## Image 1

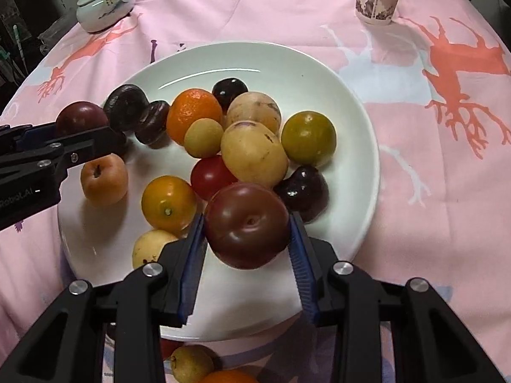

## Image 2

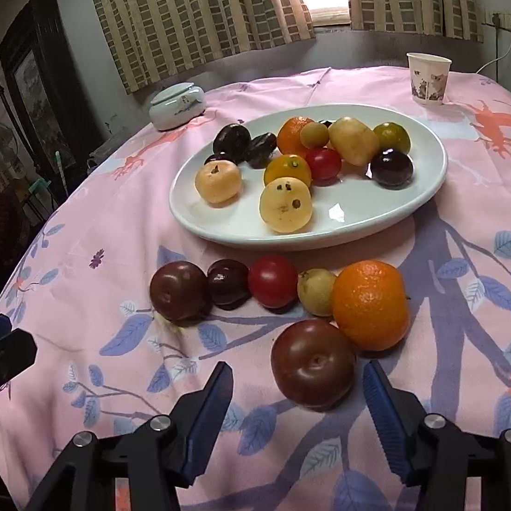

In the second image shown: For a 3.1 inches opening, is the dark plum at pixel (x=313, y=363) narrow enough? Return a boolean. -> true
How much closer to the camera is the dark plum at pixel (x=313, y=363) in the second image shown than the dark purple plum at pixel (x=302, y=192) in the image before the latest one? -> 1.4 inches
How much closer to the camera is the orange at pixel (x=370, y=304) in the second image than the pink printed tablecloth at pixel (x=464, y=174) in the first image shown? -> 1.2 inches
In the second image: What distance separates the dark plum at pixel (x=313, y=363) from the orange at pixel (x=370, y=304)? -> 1.4 inches
